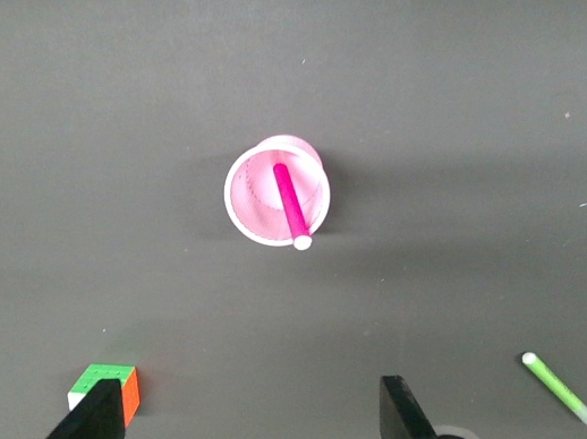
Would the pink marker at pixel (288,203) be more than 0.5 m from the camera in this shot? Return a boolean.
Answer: false
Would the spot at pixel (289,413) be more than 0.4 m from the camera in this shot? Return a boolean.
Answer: true
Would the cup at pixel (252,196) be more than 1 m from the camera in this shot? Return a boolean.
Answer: false
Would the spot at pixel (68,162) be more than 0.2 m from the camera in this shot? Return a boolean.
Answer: true
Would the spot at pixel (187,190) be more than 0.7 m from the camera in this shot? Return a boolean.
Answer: false
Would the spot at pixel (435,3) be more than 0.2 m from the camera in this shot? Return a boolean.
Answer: true
